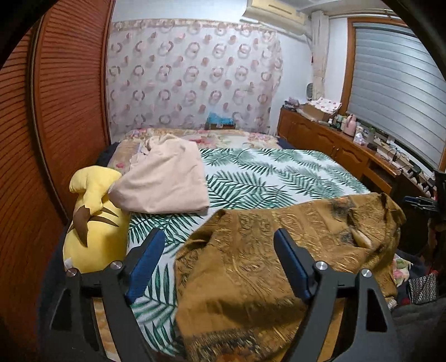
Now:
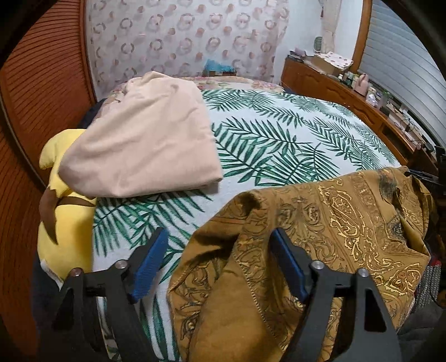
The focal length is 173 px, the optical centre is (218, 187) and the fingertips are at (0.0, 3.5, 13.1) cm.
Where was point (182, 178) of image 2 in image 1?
[186, 205]
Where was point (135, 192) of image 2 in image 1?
[158, 211]
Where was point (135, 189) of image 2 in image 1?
[158, 209]
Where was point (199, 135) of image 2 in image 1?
[197, 182]
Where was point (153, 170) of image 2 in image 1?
[169, 200]
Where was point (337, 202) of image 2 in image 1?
[285, 221]
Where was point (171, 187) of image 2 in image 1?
[179, 210]
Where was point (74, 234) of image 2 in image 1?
[102, 240]
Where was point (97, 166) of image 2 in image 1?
[136, 193]
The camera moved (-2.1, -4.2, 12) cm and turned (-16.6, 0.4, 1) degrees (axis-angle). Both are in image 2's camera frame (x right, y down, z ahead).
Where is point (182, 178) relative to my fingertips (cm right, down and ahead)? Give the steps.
In image 1: (186, 205)
Lens distortion: small
Without the rotation = (186, 205) rotated by (16.6, -0.4, -1) degrees = (184, 155)
Disparity in y = 155 − 178 = -23 px
Pixels from centre = 155 − 187 = -32 px
Depth = (focal length × move down − pixels from centre × move ahead) / disparity = (173 × (-4.2) − (-32) × 12) / (-23) = (-726.6 − (-384)) / (-23) = -342.6 / (-23) = 14.9 cm
Right of the camera = (x − centre x) × depth / focal length = (182 − 218) × 14.9 / 173 = -3.1 cm
Down from the camera = (y − centre y) × depth / focal length = (178 − 187) × 14.9 / 173 = -0.8 cm
Offset = (right, down, depth) − fingertips = (-3.1, -0.8, 14.9) − (0.0, 3.5, 13.1) = (-3.1, -4.3, 1.8) cm
Between the fingers? no
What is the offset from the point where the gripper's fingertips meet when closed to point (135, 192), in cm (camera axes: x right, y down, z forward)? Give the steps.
In image 1: (158, 211)
Lens distortion: small
Without the rotation = (158, 211) rotated by (16.6, -0.4, -1) degrees = (157, 162)
Disparity in y = 162 − 192 = -30 px
Pixels from centre = 162 − 187 = -25 px
Depth = (focal length × move down − pixels from centre × move ahead) / disparity = (173 × (-4.2) − (-25) × 12) / (-30) = (-726.6 − (-300)) / (-30) = -426.6 / (-30) = 14.2 cm
Right of the camera ≈ -7.4 cm
Down from the camera ≈ 0.4 cm
Offset = (right, down, depth) − fingertips = (-7.4, 0.4, 14.2) − (0.0, 3.5, 13.1) = (-7.4, -3.1, 1.1) cm
Between the fingers? no
